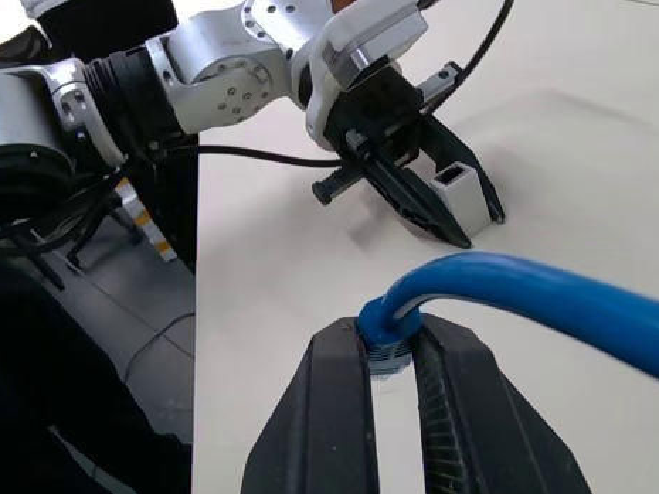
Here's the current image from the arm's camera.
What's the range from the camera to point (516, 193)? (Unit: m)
0.304 metres.
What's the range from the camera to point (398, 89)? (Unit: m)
0.312 metres.
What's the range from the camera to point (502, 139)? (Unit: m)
0.355 metres.
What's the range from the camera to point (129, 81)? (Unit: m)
0.320 metres.
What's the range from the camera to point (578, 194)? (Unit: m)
0.282 metres.
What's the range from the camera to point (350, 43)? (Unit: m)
0.270 metres.
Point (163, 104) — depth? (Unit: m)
0.326 metres.
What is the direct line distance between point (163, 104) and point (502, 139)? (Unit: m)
0.206 metres.
